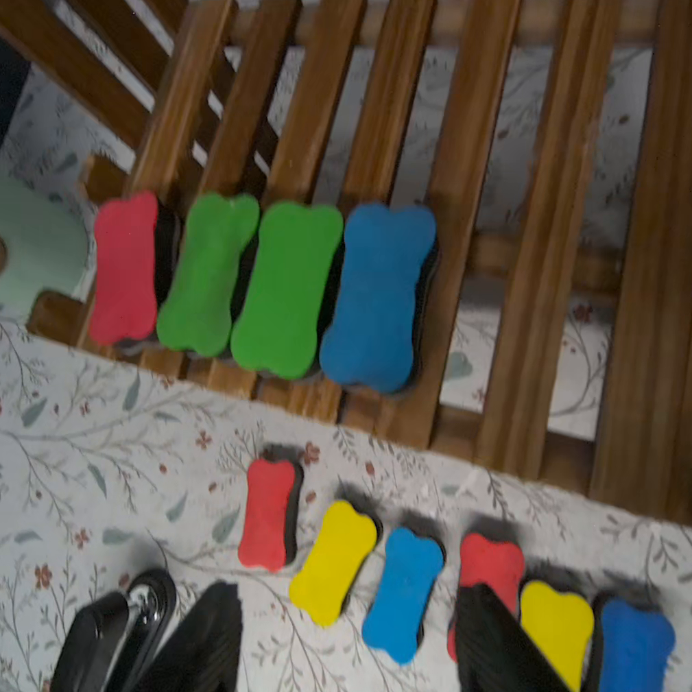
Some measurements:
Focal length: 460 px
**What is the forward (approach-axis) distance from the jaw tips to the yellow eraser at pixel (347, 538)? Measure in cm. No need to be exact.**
16 cm

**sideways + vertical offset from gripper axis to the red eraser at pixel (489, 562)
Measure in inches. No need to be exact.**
3 in to the right; 6 in down

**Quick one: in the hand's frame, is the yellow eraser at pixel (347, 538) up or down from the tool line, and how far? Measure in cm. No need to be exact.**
16 cm down

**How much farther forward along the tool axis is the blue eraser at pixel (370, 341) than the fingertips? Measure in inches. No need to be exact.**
4 in

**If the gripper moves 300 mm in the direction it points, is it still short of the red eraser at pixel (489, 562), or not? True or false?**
false

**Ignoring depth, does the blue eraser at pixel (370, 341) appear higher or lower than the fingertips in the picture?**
higher

